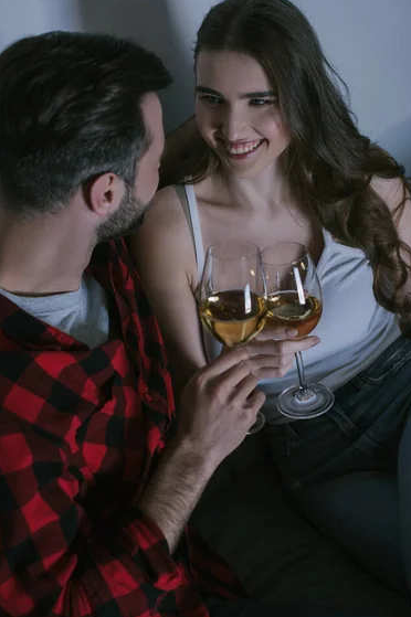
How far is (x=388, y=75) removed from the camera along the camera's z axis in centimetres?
190

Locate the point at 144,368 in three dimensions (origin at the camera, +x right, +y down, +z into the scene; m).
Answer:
(-0.11, 0.11, 1.26)

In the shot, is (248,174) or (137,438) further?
(248,174)

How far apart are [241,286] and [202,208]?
0.33m

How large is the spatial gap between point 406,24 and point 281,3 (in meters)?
0.67

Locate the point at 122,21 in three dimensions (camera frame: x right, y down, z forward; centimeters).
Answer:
(-17, -60, 148)

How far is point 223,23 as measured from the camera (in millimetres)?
1303

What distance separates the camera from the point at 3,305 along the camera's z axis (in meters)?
1.03

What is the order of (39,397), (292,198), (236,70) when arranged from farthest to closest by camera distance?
(292,198) > (236,70) > (39,397)

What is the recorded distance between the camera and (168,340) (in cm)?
142

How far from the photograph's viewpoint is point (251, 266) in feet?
3.98

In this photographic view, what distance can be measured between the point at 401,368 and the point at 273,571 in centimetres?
51

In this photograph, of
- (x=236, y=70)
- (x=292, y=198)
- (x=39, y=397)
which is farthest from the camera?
(x=292, y=198)

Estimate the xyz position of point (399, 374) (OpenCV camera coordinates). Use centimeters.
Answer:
(42, 14, 153)

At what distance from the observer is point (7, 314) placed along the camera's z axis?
1.03 m

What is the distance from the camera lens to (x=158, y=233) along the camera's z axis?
1393mm

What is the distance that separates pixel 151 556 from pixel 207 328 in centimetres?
41

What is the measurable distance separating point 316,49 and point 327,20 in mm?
443

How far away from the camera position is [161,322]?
4.62 ft

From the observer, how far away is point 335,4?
173 centimetres

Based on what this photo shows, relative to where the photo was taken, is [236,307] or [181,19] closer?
[236,307]

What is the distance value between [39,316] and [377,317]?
0.77m

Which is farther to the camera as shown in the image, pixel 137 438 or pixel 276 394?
pixel 276 394
